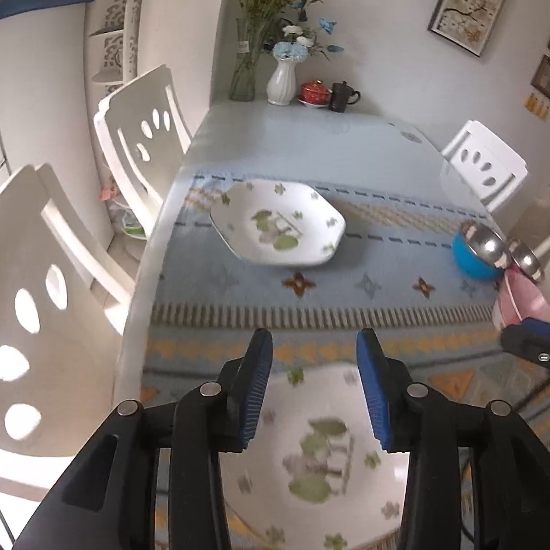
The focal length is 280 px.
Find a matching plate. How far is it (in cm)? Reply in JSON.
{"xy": [278, 228], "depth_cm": 42.3}
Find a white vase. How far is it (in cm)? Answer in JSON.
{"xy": [280, 80], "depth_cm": 75.7}
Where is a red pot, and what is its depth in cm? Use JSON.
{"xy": [315, 92], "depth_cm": 81.9}
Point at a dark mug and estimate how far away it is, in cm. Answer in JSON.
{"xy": [343, 97], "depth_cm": 85.6}
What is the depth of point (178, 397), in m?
0.24
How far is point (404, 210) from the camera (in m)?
0.55
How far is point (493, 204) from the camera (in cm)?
75.1
